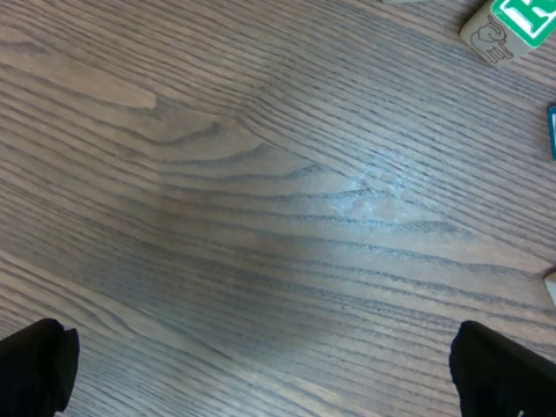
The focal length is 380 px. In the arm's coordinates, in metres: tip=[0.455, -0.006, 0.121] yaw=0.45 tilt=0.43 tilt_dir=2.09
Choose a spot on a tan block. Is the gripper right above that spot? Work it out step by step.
Tan block: pixel (487, 35)
Spot straight below the gripper: (256, 261)
Offset right in the picture ≈ 0.119 m
Offset up in the picture ≈ 0.121 m
Picture right, in the arm's axes = (cos(yaw), sin(yaw)) = (cos(0.45), sin(0.45)) = (0.900, 0.435)
Picture up, in the arm's axes = (-sin(yaw), cos(yaw)) = (-0.435, 0.900)
Move = offset right · picture right + offset up · picture up = 0.119 · (0.900, 0.435) + 0.121 · (-0.435, 0.900) = (0.054, 0.161) m
New position = tip + move = (0.455, -0.006) + (0.054, 0.161) = (0.509, 0.155) m
Distance to move = √(0.054² + 0.161²) = 0.170 m
Lined up (within 0.02 m)? 0.170 ≥ 0.02, so no
